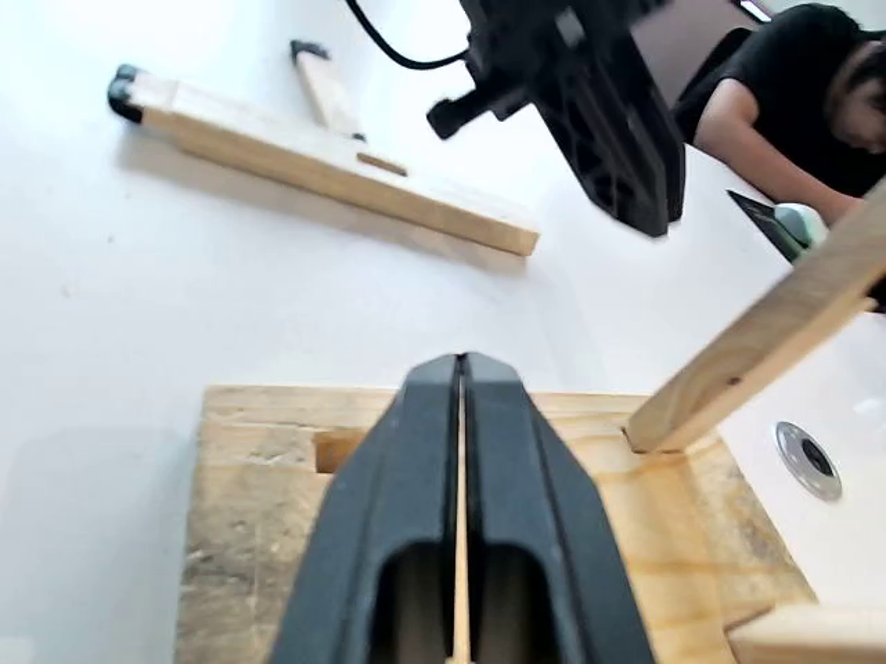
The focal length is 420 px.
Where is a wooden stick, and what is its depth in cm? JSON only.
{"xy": [823, 293], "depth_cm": 13.9}
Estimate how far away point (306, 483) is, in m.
0.123
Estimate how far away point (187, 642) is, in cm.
9.5
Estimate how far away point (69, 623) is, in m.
0.104
